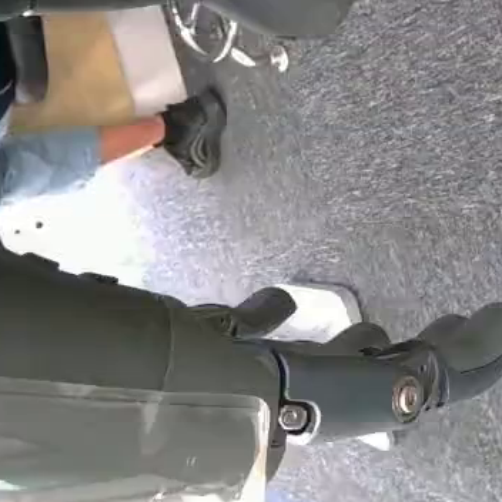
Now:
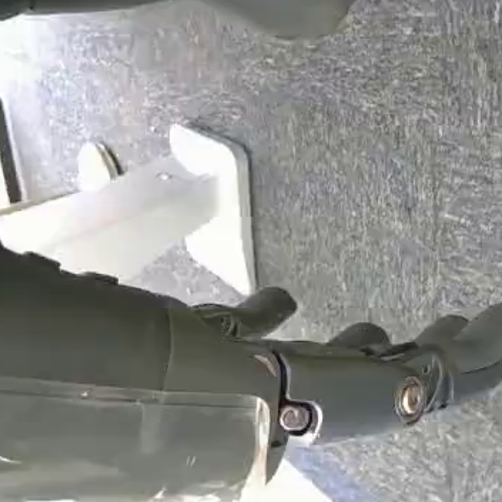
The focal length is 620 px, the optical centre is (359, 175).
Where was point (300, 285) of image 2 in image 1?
[442, 426]
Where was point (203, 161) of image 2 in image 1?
[311, 315]
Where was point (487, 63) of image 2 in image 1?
out of view
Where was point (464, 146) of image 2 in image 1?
out of view
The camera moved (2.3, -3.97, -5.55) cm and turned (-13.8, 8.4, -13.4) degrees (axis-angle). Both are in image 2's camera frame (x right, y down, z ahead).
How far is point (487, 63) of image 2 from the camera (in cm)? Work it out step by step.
Match in image 1: out of view, so can't triangulate
Depth ≈ 74.2 cm
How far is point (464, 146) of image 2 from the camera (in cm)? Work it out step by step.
Match in image 1: out of view, so can't triangulate
Depth ≈ 79.2 cm
